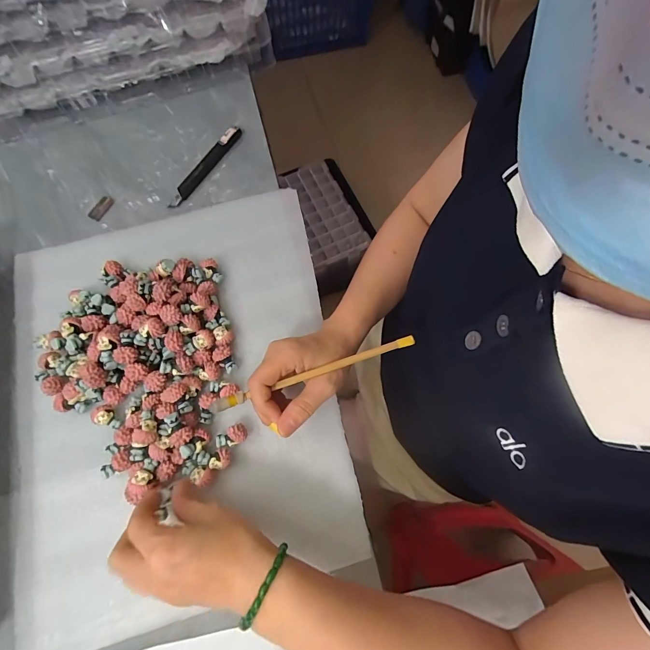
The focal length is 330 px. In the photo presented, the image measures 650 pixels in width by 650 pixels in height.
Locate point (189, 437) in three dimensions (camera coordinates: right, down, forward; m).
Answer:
(-0.124, 0.104, 0.303)

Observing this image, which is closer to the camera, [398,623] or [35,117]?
[398,623]

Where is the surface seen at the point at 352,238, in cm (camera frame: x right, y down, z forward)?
(9.4, -29.8, 114.3)

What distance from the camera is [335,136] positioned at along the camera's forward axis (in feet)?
5.84

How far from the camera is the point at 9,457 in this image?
1.100 ft

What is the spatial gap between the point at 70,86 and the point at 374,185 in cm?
169.0

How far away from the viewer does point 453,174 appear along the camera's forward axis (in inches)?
13.12

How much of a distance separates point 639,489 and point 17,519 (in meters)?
0.49

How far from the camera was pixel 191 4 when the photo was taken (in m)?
0.40

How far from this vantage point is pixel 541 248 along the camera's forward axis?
6.98 inches

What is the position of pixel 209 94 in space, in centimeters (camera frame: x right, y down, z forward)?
(-16.4, -32.7, 47.0)

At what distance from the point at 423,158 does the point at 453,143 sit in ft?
5.99

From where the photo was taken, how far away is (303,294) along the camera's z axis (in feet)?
1.22

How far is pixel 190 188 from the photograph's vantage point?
413 millimetres

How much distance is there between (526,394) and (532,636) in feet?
0.53

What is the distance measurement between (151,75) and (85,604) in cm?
59.9

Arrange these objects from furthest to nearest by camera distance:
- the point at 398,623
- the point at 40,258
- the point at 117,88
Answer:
1. the point at 117,88
2. the point at 40,258
3. the point at 398,623

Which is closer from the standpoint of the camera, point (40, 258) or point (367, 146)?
point (40, 258)

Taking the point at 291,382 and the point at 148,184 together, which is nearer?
the point at 291,382

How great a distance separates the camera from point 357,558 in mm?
296

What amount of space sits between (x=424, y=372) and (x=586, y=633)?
206mm

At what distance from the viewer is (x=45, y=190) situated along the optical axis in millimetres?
423

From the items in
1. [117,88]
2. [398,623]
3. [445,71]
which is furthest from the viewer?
[445,71]
